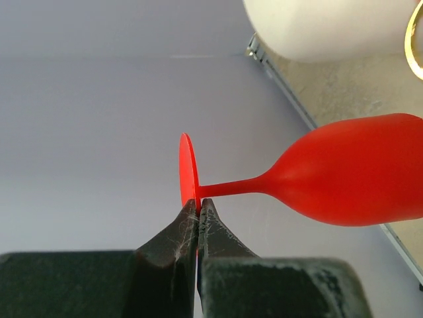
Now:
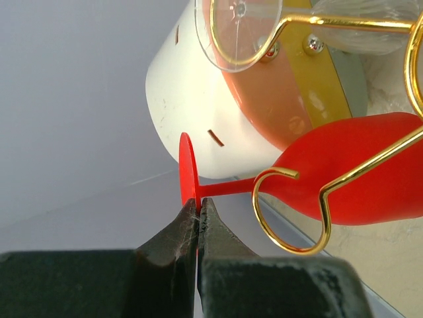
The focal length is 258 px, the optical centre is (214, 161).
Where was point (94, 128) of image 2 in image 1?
out of view
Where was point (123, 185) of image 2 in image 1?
[163, 54]
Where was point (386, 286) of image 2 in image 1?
[404, 222]
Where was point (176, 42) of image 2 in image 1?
out of view
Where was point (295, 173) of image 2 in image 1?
moved
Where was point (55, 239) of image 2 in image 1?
[89, 85]
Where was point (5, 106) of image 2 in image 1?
out of view
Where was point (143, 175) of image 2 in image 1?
[185, 51]
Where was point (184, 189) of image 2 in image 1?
moved
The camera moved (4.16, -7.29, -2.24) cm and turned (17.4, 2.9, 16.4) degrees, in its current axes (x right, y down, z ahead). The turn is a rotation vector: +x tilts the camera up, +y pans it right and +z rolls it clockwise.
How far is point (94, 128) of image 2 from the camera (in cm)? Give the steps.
In image 1: out of view, so can't triangulate
Depth ~ 51.4 cm
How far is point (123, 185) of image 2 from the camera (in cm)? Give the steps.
In image 1: (163, 54)
Lens distortion: small
With the camera's turn undone = (163, 54) rotated by (-17.4, -2.9, -16.4) degrees = (137, 155)
Shift in y = 155 - 185 = -30 px
Pixels from centre = 155 - 161 = -6 px
Depth = (focal length * move down - pixels from centre * move ahead) / shift = (258 * (-7.29) - (-6) * (-2.24)) / (-30) = (-1880.82 - 13.44) / (-30) = -1894.26 / (-30) = 63.1 cm
